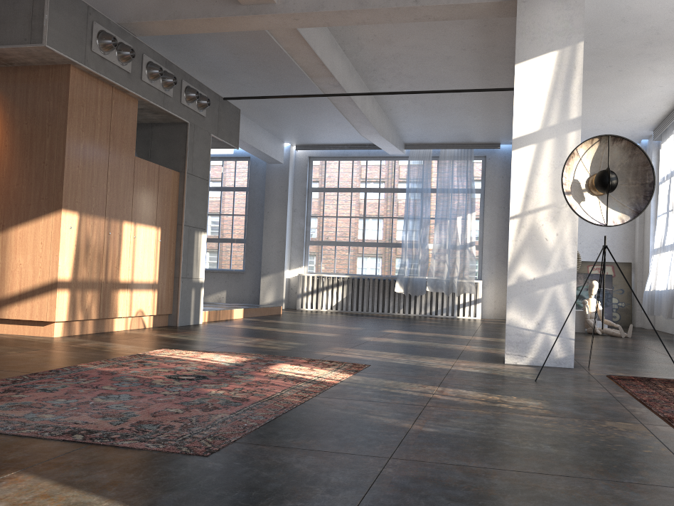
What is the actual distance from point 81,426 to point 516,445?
1810 mm

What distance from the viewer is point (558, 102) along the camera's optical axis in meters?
5.54

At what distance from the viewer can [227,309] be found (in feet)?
33.4

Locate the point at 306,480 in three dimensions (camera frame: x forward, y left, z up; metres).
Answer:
(2.05, 0.10, -0.74)

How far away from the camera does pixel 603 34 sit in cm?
796

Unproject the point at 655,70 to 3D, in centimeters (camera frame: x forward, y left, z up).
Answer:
(911, -468, 267)

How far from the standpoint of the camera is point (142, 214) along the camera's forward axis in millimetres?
7686

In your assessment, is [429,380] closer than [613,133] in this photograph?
Yes

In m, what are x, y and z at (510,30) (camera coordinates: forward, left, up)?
(8.02, -2.22, 2.84)

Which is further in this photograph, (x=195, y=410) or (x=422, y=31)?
(x=422, y=31)

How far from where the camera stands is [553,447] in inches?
101

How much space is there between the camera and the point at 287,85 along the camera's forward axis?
10.8m

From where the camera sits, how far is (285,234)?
15216 mm

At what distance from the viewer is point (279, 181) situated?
15.3m

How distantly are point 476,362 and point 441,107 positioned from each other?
7.06 m

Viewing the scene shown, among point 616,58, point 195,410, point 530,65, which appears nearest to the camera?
point 195,410

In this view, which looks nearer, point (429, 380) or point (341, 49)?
point (429, 380)

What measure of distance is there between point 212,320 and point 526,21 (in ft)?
20.5

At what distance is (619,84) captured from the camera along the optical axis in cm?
978

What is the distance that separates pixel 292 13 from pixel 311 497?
5.56 metres

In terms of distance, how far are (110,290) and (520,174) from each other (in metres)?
4.57

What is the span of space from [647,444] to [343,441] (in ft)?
4.37

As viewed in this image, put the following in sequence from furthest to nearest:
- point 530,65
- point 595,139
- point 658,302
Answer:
point 658,302
point 530,65
point 595,139
